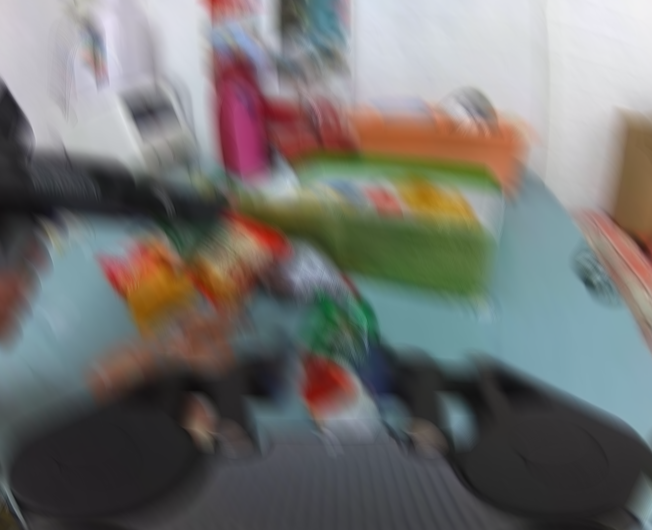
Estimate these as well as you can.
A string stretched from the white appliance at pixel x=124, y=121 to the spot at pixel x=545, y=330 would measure 36.7 inches.
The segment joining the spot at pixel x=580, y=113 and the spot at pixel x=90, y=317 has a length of 37.1 inches.
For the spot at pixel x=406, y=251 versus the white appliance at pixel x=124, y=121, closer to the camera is the spot at pixel x=406, y=251.
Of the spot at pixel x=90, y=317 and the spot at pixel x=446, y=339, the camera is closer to the spot at pixel x=446, y=339.
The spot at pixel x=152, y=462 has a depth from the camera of 1.8 inches.
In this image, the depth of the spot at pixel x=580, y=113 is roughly 20.5 inches.
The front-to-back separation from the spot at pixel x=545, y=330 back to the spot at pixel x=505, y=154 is 8.1 inches.
